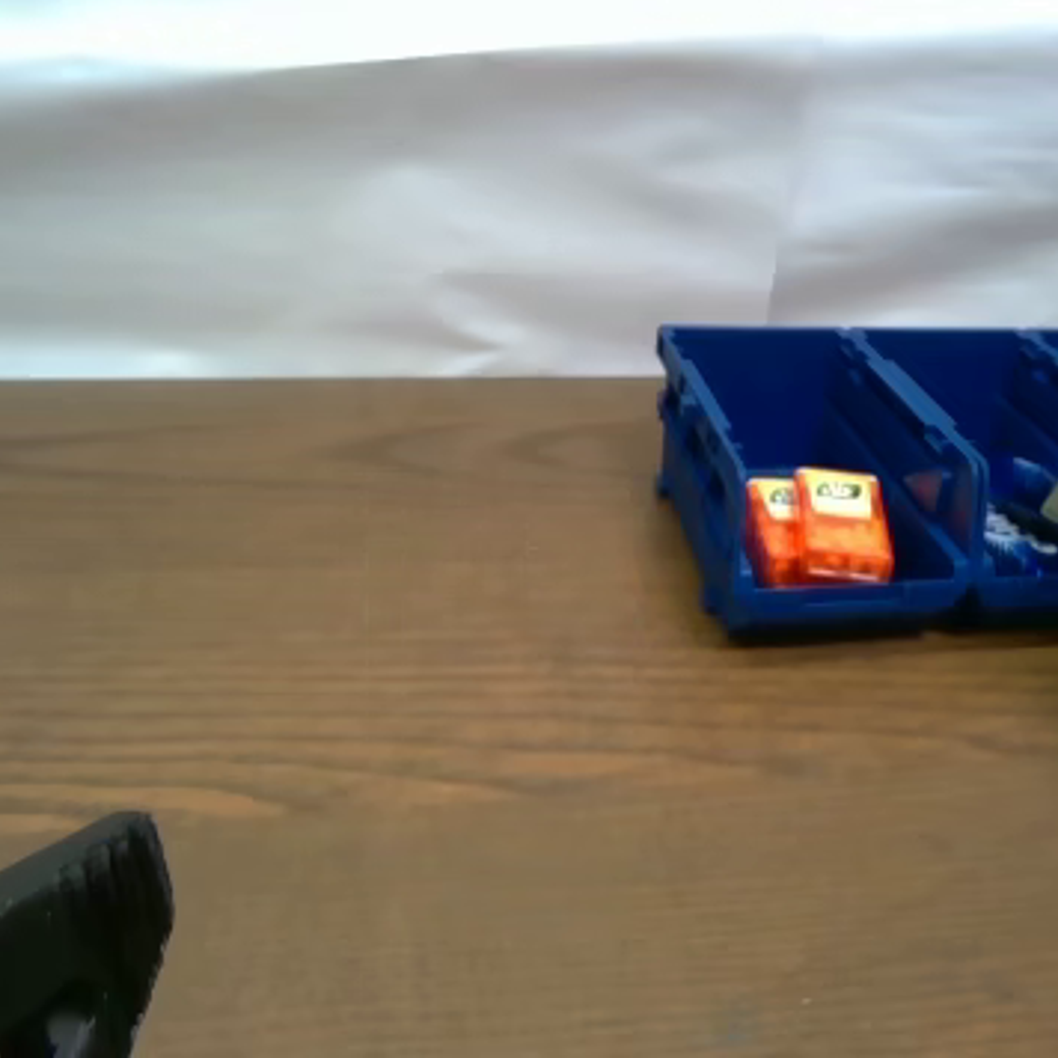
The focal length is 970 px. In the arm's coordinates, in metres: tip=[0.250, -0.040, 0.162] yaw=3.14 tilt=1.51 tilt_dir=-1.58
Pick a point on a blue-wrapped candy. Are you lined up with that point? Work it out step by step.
Blue-wrapped candy: at (1035, 518)
Going straight down, the gripper lands: below the picture
Gap right in the picture ≈ 0.190 m
Gap up in the picture ≈ 0.344 m
Picture right, in the arm's axes = (cos(yaw), sin(yaw)) = (cos(3.14), sin(3.14)) = (-1.000, 0.002)
Picture up, in the arm's axes = (-sin(yaw), cos(yaw)) = (-0.002, -1.000)
Move = gap right × picture right + gap up × picture up = 0.190 × (-1.000, 0.002) + 0.344 × (-0.002, -1.000) = (-0.191, -0.344) m
New position = tip + move = (0.250, -0.040) + (-0.191, -0.344) = (0.059, -0.384) m
Distance to move = √((-0.191)² + (-0.344)²) = 0.393 m
Lined up (within 0.02 m)? 0.393 ≥ 0.02, so no
